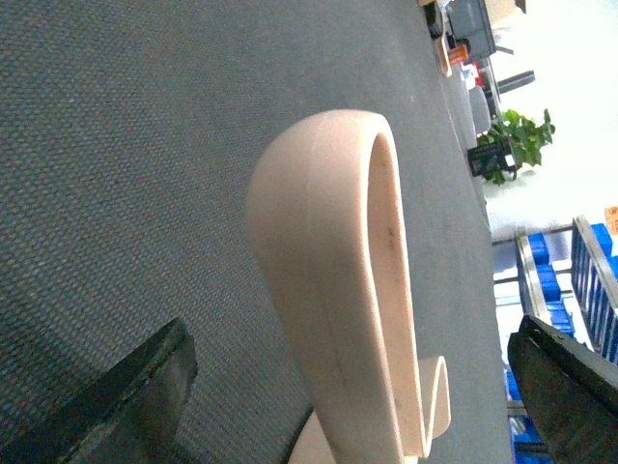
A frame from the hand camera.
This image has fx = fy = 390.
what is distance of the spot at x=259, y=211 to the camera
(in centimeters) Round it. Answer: about 7 cm
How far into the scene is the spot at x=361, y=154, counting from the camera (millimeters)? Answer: about 64 mm
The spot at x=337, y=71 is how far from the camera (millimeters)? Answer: about 325 mm
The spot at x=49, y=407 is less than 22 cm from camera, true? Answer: yep
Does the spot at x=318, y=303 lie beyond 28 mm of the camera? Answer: yep
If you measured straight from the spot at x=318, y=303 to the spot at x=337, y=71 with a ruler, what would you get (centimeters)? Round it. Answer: about 30 cm
